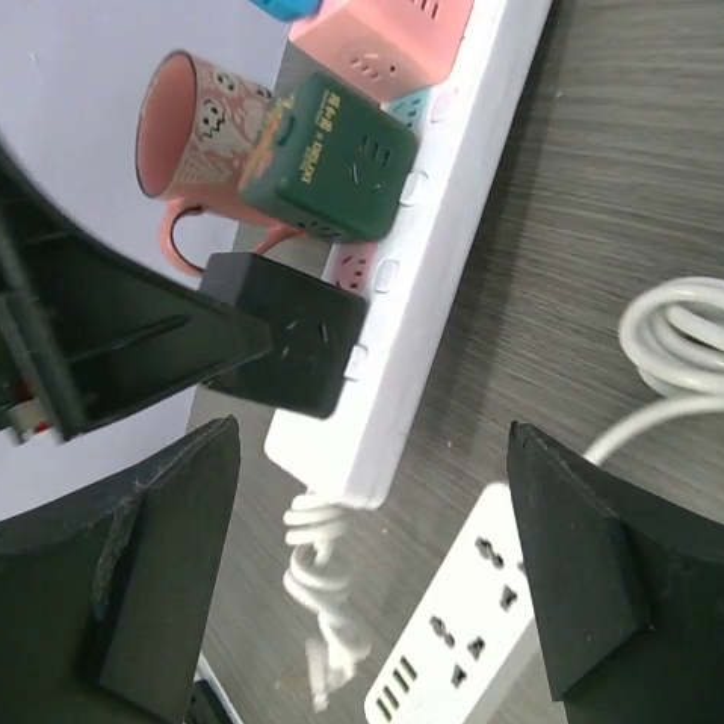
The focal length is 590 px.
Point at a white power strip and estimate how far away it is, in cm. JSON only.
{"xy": [470, 638], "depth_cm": 26.7}
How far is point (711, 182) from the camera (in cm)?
23.6
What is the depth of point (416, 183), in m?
0.276
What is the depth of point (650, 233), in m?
0.253
